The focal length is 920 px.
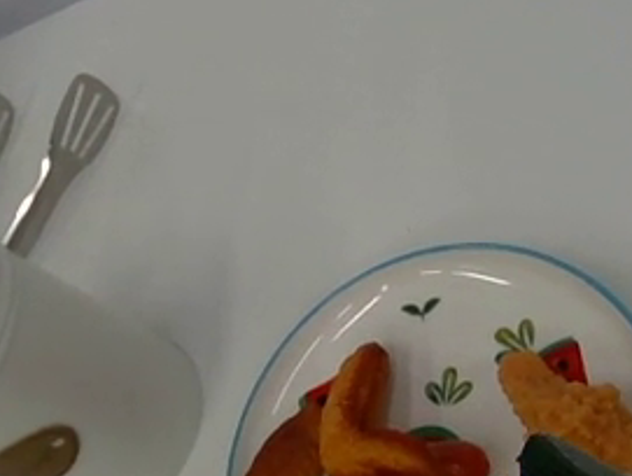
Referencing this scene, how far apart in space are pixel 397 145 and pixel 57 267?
0.256 metres

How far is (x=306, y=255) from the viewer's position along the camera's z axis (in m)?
0.494

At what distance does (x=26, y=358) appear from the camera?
0.392m

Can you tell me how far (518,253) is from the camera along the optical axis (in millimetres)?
407

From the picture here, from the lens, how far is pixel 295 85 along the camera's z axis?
0.563 m

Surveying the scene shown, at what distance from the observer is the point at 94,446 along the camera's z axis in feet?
1.402

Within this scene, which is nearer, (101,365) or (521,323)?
(521,323)

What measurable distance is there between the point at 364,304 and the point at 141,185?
22.0cm

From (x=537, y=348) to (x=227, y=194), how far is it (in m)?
0.230

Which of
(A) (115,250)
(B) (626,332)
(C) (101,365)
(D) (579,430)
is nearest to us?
(D) (579,430)

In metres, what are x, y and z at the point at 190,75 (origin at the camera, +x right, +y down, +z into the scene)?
(-0.086, -0.108, 0.626)

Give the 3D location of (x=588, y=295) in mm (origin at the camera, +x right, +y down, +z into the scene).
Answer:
(112, 24, 382)

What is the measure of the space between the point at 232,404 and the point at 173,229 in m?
0.136

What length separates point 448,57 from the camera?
0.505 meters

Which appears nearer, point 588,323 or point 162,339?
point 588,323

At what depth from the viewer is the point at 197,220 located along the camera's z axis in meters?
0.554

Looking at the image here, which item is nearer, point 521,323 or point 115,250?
point 521,323

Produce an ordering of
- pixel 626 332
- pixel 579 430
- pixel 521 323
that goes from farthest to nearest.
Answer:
pixel 521 323 > pixel 626 332 > pixel 579 430

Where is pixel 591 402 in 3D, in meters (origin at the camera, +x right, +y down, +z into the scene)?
(0.100, 0.060, 0.336)

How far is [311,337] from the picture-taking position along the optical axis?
0.447 m

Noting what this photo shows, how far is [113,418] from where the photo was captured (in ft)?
1.419

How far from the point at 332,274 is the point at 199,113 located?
17.8 centimetres

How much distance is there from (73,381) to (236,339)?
106 millimetres
